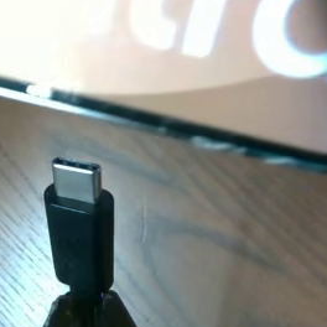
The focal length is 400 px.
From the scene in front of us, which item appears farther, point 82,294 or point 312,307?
point 312,307

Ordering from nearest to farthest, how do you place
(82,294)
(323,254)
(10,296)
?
(82,294) → (323,254) → (10,296)

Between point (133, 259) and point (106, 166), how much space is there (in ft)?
0.239

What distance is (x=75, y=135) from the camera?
309 mm

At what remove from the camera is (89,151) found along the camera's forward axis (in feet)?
1.012

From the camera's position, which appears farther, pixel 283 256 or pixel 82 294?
pixel 283 256

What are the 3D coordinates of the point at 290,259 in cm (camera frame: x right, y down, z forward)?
(8.3, 6.5, 29.2)

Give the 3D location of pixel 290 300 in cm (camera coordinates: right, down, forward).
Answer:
(8.3, 9.3, 29.1)

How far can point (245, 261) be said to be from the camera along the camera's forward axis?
295 mm

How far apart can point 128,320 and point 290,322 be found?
245mm

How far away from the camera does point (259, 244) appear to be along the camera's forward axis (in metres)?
0.294

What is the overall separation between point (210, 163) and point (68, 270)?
0.735ft

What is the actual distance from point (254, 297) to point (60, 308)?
237 mm

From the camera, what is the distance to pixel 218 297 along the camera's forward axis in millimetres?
297

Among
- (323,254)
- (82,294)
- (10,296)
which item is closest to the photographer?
(82,294)

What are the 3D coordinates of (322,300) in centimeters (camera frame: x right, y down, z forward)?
(10.2, 9.1, 28.9)

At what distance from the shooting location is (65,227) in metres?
0.076

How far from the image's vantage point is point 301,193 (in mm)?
292

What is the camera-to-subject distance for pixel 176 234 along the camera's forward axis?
0.984ft

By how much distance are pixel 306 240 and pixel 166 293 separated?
101 mm

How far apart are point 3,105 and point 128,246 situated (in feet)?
0.505

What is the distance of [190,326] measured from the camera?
299mm

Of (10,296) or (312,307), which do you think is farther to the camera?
(10,296)
